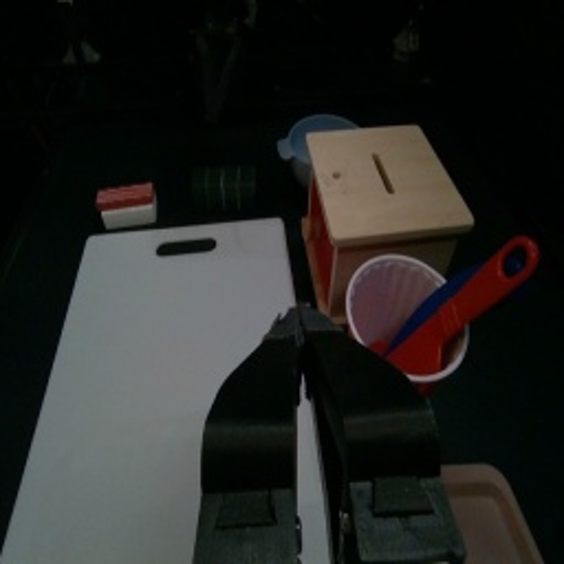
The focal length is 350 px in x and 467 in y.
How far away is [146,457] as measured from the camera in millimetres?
317

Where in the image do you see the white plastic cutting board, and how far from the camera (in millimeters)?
[166, 386], 356 millimeters

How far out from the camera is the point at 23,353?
374mm

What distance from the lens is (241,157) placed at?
59.6 cm

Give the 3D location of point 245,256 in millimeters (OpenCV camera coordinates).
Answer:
(-51, -24, 463)

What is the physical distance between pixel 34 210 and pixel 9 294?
0.433 feet

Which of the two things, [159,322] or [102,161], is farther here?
[102,161]

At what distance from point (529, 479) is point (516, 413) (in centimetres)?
5.2

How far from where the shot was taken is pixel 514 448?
13.11 inches

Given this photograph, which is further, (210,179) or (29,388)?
(210,179)

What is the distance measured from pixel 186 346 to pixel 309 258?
0.540ft

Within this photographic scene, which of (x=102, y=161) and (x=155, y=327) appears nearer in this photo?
(x=155, y=327)

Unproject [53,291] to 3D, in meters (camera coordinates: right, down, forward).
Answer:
(-0.284, 0.011, 0.423)

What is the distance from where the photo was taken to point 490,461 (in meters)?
0.325

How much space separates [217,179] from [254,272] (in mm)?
125

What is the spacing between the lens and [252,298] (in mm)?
423

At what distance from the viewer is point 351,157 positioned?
39.2 cm

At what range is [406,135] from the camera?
0.423m
